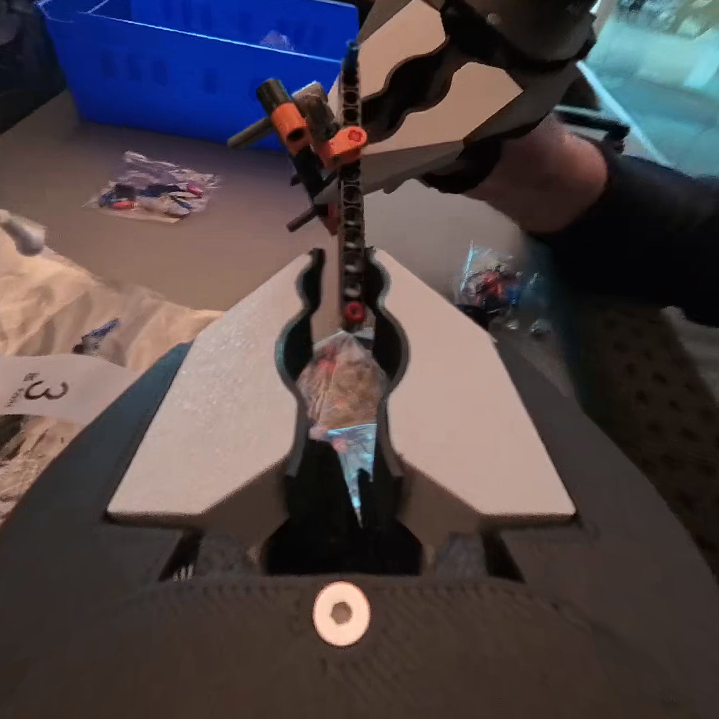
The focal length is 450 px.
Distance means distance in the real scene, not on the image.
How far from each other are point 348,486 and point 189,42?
0.39m

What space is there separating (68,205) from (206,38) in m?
0.18

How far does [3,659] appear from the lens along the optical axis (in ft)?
0.17

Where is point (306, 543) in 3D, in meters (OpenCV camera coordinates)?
(-0.026, 0.085, 0.230)

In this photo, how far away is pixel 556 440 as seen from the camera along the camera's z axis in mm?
77

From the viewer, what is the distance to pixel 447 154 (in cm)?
17.5

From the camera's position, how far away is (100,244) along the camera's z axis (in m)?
0.32

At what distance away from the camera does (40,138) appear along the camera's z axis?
386mm

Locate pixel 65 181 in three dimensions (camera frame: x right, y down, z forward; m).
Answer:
(-0.250, -0.153, 0.357)

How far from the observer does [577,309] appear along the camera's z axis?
0.35 meters

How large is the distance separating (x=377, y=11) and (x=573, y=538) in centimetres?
20.7

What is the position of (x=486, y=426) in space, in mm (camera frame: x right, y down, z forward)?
(21, 10, 79)

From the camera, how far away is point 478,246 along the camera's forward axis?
1.333 ft

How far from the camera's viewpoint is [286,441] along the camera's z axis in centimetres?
7.5

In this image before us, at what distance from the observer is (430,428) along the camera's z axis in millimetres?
78
